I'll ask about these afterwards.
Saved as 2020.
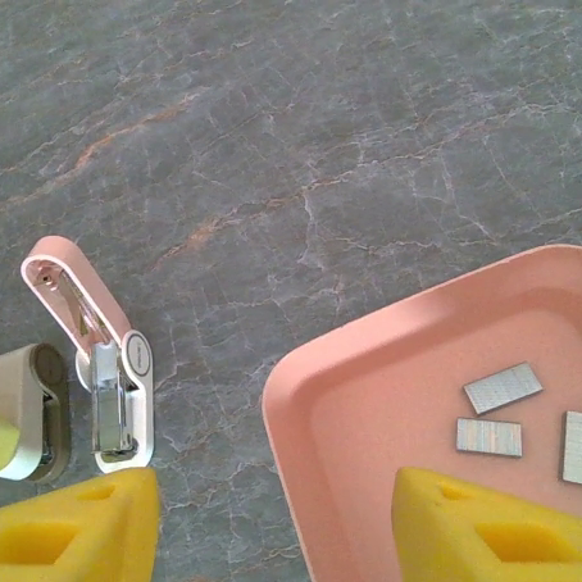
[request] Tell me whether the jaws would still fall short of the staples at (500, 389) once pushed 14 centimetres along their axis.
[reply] no
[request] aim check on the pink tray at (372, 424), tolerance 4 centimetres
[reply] no
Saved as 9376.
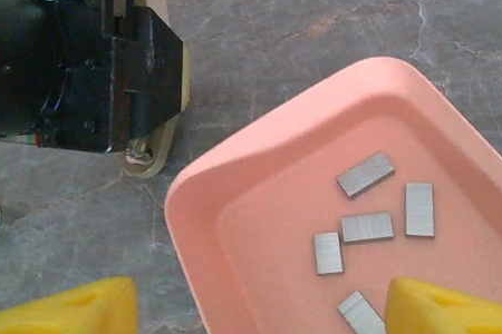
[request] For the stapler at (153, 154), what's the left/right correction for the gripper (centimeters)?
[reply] left 6.3 centimetres
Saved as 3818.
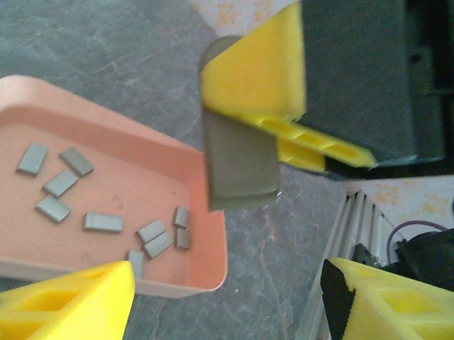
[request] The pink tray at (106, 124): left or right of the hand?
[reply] left
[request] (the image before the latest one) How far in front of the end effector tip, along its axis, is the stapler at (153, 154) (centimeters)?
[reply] 15.3 centimetres
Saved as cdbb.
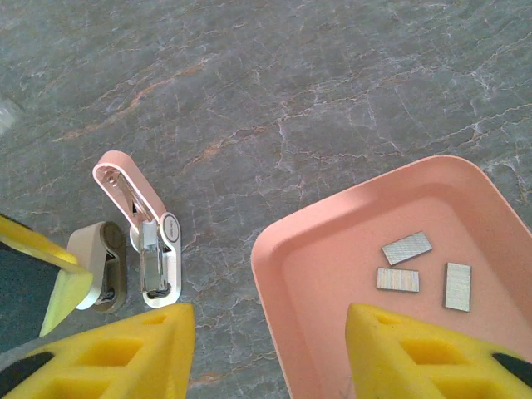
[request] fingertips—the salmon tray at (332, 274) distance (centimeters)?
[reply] 12.0 centimetres
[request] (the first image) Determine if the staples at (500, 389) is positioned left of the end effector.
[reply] no
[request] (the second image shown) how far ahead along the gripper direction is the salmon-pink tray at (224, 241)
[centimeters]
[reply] 11.2 centimetres
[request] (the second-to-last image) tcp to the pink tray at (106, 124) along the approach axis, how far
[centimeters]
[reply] 15.5 centimetres
